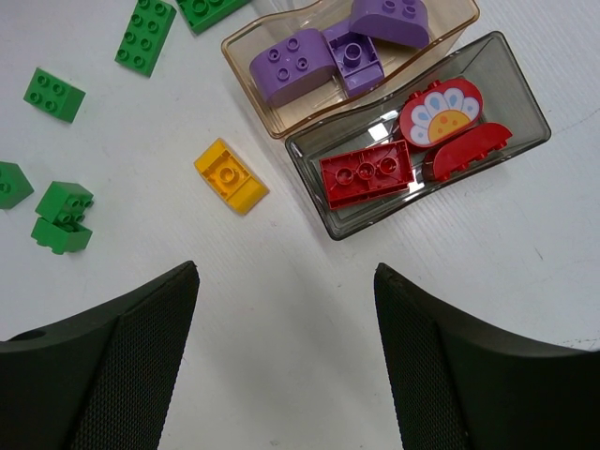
Lining my fingers up with the yellow brick located at x=219, y=166 takes a sideways move of 63 mm to the left.
The gripper's remaining advance to be level with the yellow brick located at x=219, y=166 is 157 mm.
